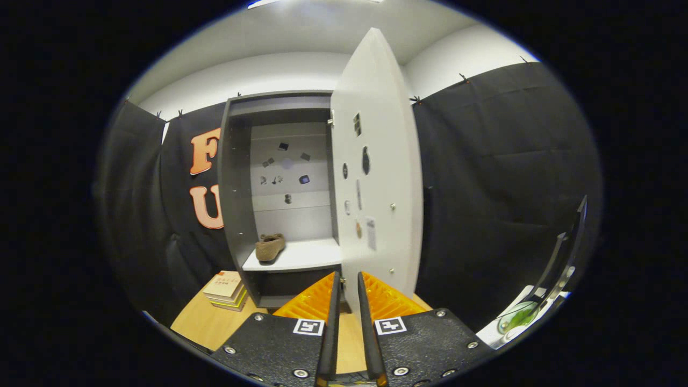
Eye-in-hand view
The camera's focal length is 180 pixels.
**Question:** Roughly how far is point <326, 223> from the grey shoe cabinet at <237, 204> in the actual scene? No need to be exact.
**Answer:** About 15in.

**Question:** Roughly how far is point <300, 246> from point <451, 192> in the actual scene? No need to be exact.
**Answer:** About 36in.

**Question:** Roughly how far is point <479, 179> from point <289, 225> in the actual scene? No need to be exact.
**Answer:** About 40in.

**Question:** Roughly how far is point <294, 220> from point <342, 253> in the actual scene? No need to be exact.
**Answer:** About 13in.

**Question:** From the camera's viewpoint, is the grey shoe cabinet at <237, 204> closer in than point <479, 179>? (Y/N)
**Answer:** Y.

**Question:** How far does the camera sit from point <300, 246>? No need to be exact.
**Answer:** About 24in.

